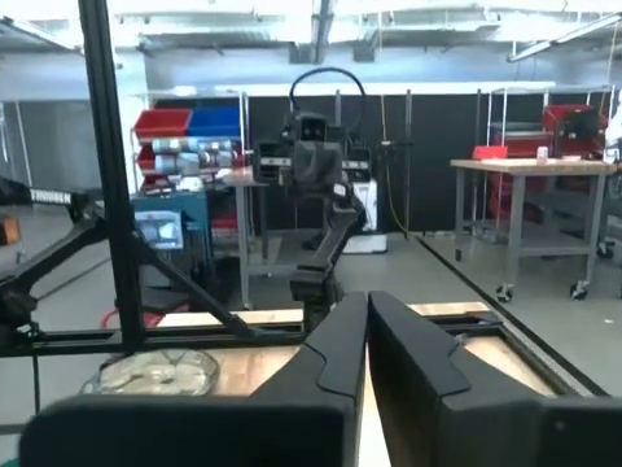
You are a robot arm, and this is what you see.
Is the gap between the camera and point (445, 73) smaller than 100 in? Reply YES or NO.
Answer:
NO
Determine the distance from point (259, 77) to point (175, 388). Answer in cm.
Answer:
481.9 cm
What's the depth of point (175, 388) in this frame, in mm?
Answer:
694 mm
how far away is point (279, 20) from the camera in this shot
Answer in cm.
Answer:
482.7 cm
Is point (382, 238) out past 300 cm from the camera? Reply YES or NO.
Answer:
YES
